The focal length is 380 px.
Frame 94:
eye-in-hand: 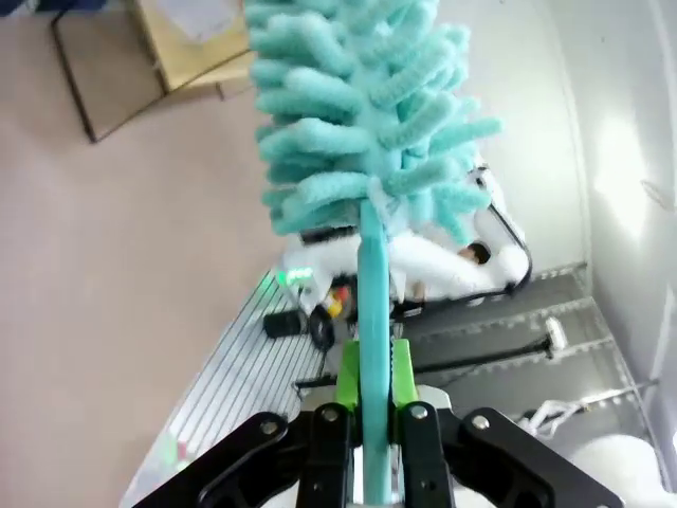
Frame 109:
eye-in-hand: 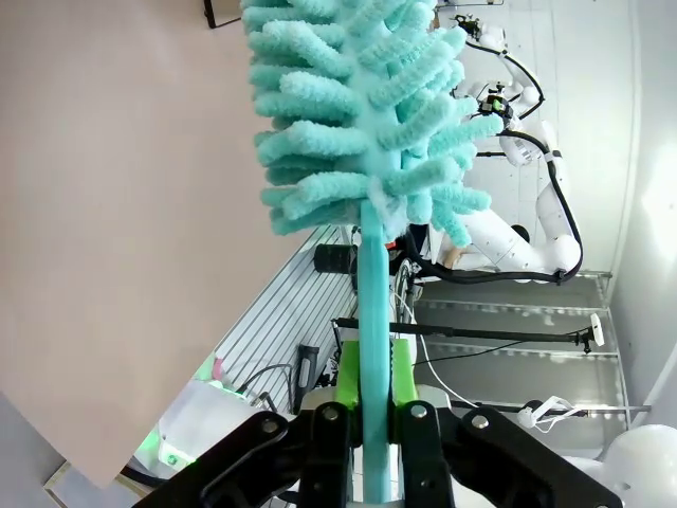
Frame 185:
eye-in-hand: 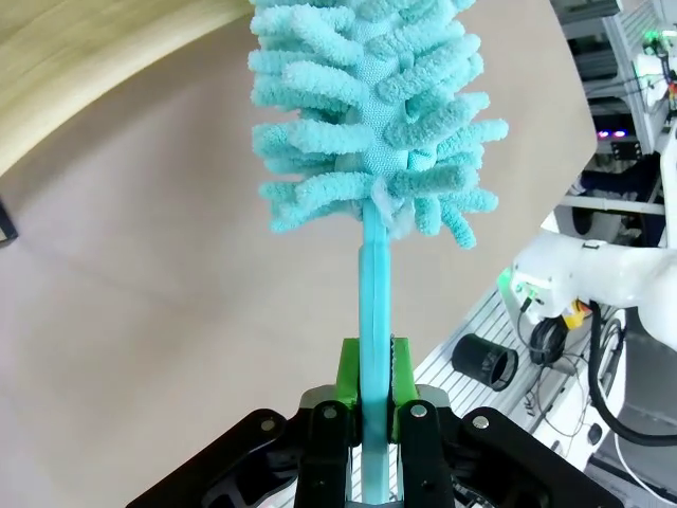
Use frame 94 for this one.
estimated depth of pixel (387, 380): 11.8 centimeters
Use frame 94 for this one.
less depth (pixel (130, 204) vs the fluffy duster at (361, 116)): The fluffy duster at (361, 116)
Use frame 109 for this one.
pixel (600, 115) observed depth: 281.9 centimeters
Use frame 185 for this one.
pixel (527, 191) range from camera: 50.5 centimeters
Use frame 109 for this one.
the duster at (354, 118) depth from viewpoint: 11.0 centimeters
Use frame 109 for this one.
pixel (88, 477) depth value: 27.6 centimeters
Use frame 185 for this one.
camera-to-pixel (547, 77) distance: 50.1 centimeters
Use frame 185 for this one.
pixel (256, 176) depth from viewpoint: 32.0 centimeters
